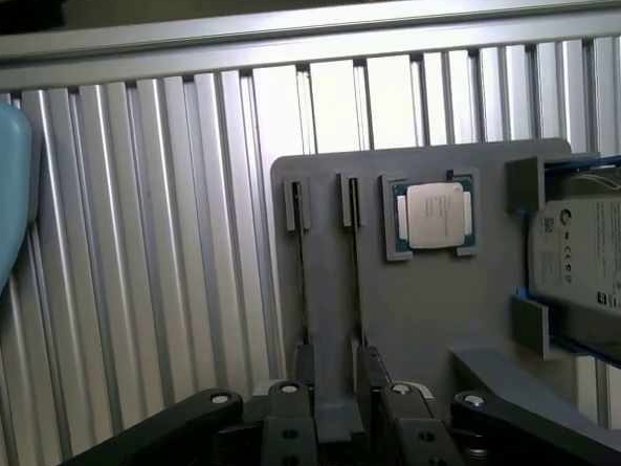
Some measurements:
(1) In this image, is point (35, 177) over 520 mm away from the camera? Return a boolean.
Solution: False
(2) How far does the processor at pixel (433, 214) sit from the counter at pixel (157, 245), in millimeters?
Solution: 192 mm
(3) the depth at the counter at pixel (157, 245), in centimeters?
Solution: 29.1 cm
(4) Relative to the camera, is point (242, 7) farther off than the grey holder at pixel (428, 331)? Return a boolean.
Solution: True
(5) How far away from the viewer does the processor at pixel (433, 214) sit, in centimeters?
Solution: 27.3 cm
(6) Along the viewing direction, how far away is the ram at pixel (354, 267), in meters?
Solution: 0.285 m
